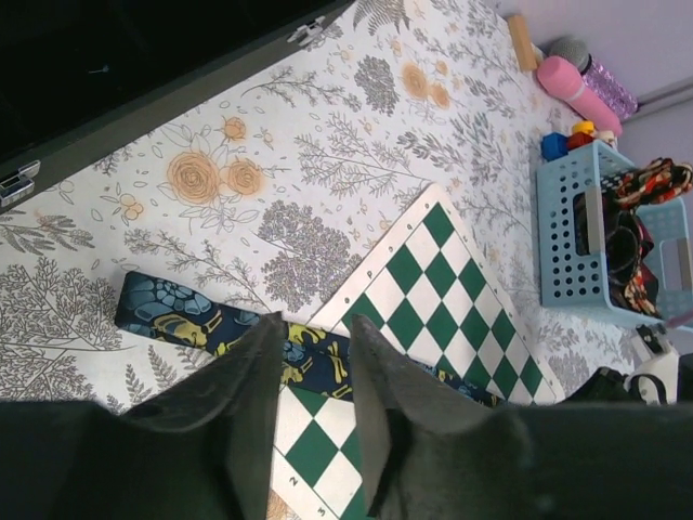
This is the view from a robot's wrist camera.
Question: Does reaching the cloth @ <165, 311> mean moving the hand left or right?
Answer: left

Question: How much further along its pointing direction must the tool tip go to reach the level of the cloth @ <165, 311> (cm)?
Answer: 7.7 centimeters

